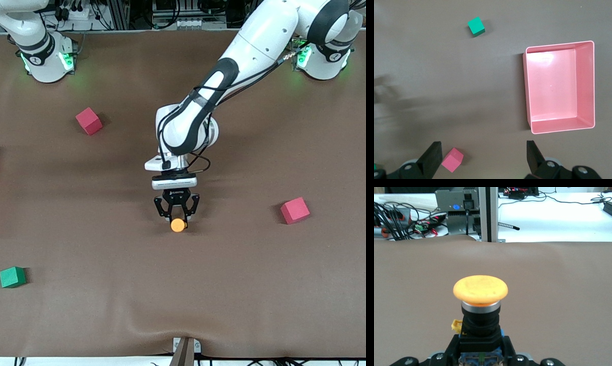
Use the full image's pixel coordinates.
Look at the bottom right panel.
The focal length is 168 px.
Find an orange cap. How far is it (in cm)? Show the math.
Position in the image: (479, 290)
Opposite edges: (453, 291), (508, 291)
Size in pixels = 508 − 453 = 55 px
Real size ≈ 4.0 cm
Distance = focal length × real size ÷ size in pixels = 168 × 4.0 ÷ 55 = 12.2 cm
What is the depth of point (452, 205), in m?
0.51
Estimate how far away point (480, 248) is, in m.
0.43
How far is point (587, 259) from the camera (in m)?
0.37
